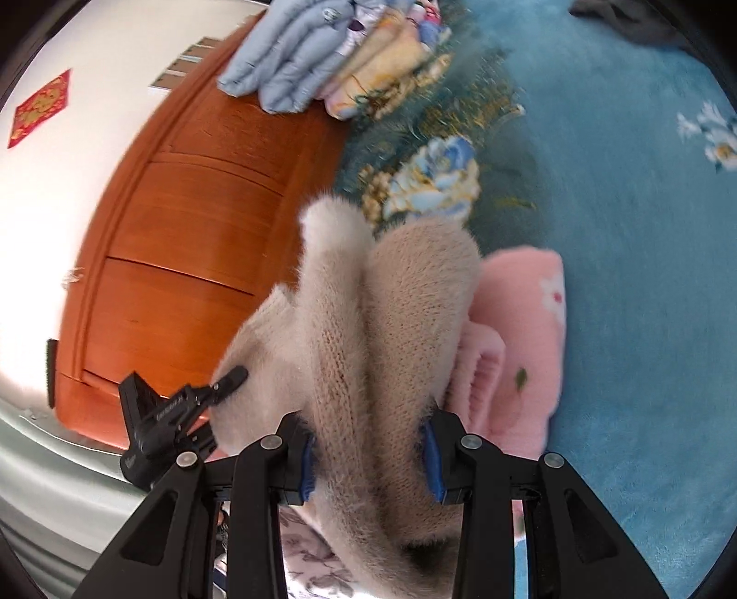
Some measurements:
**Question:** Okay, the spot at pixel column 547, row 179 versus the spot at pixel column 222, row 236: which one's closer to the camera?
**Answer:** the spot at pixel column 547, row 179

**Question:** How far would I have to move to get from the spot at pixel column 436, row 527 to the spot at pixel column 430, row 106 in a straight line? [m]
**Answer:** 0.590 m

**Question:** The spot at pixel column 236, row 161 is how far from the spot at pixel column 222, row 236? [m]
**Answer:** 0.206 m

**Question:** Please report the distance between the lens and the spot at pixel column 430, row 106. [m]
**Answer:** 0.417 m

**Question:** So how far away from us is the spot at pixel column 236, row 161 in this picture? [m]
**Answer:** 0.577 m

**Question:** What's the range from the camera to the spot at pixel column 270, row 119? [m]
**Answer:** 0.616 m

